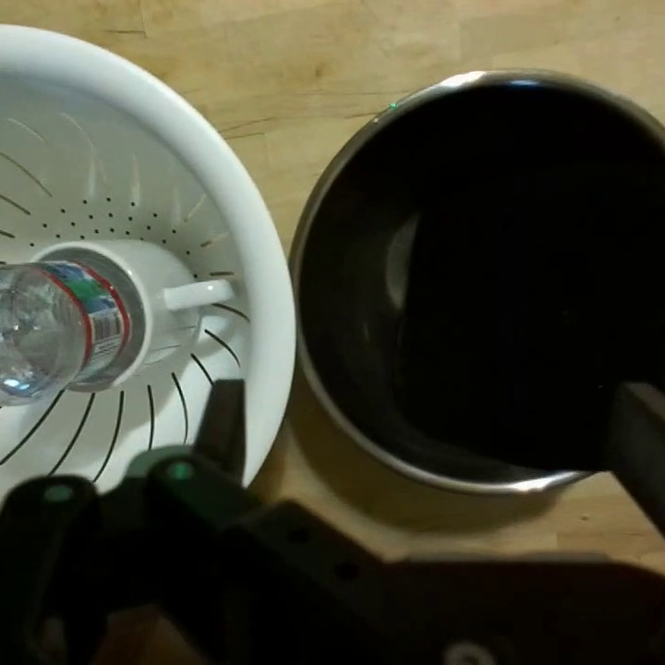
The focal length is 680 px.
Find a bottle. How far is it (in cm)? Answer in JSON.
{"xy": [27, 331], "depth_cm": 28.9}
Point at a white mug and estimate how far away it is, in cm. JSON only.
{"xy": [170, 294], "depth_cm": 37.4}
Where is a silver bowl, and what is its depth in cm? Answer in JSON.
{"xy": [507, 247], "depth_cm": 38.1}
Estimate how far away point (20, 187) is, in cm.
42.7
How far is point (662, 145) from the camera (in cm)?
32.3
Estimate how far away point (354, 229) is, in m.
0.394
